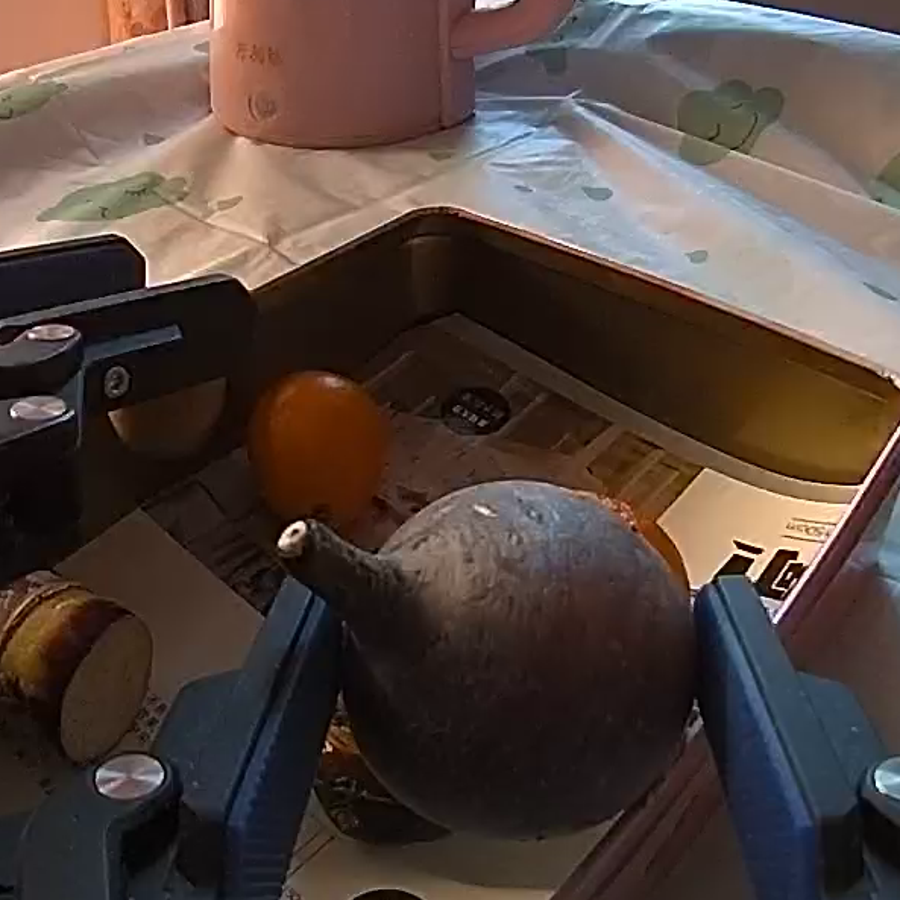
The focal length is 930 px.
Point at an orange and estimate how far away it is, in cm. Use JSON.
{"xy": [317, 436], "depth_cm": 20.7}
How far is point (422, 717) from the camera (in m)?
0.10
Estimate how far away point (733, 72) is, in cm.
41.4
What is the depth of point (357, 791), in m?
0.14
